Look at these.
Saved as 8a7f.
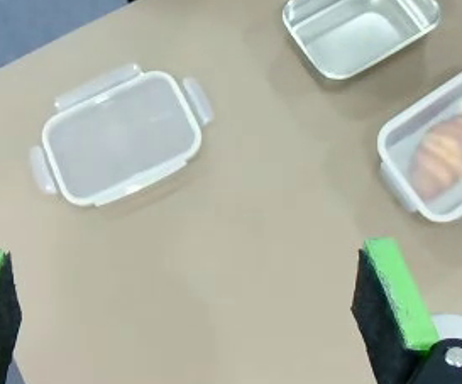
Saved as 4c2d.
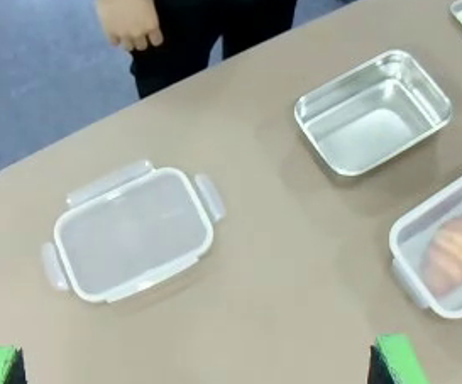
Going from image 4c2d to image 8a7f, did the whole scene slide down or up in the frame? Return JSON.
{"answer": "up"}
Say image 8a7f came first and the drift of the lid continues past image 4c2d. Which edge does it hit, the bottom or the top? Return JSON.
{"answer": "the bottom"}
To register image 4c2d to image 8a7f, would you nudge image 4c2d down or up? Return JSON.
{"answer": "up"}
